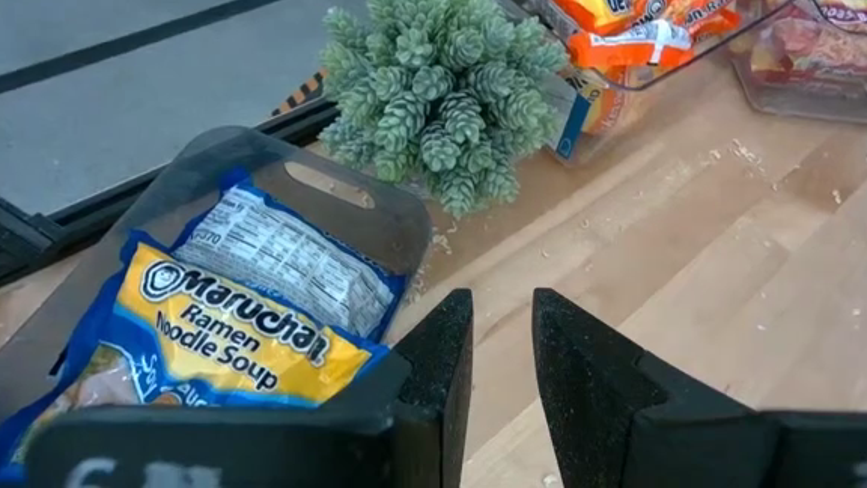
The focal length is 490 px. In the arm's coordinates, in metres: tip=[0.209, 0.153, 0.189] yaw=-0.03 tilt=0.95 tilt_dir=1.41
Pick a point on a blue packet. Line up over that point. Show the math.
Blue packet: pixel (240, 323)
Where the gripper would land: (411, 450)
Error right in the picture ≈ -0.089 m
Error up in the picture ≈ 0.042 m
Picture right, in the arm's axes = (cos(yaw), sin(yaw)) = (cos(-0.03), sin(-0.03)) = (1.000, -0.030)
Picture up, in the arm's axes = (-sin(yaw), cos(yaw)) = (0.030, 1.000)
Move = error right · picture right + error up · picture up = -0.089 · (1.000, -0.030) + 0.042 · (0.030, 1.000) = (-0.088, 0.045) m
Target = tip + move = (0.209, 0.153) + (-0.088, 0.045) = (0.121, 0.198) m
Length of the move = √((-0.088)² + 0.045²) = 0.099 m
Lined up already (within 0.02 m)? 0.099 ≥ 0.02, so no
